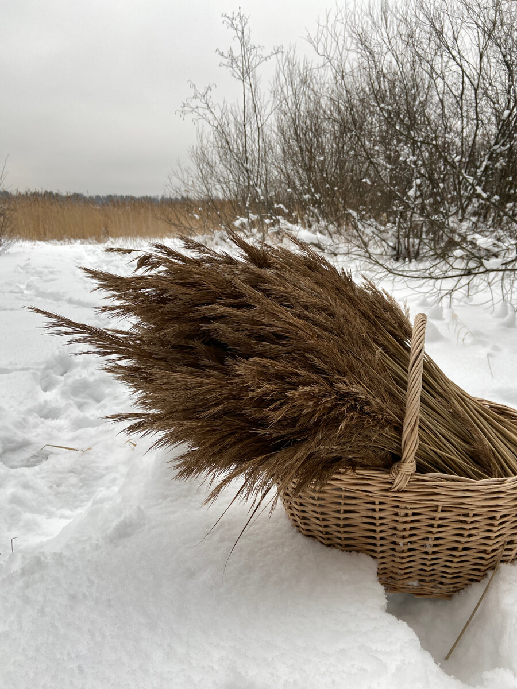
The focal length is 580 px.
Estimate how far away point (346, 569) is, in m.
0.789
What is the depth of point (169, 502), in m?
0.857
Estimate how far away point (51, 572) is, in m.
0.778
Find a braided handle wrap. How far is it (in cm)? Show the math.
Pixel: (411, 407)
Edges: (401, 490), (421, 313)
Apparent size = sqrt((421 - 401)^2 + (490 - 313)^2) = 178 px
Real size ≈ 23.0 cm
Depth = focal length * real size / apparent size = 580 * 23.0 / 178 = 74.9 cm
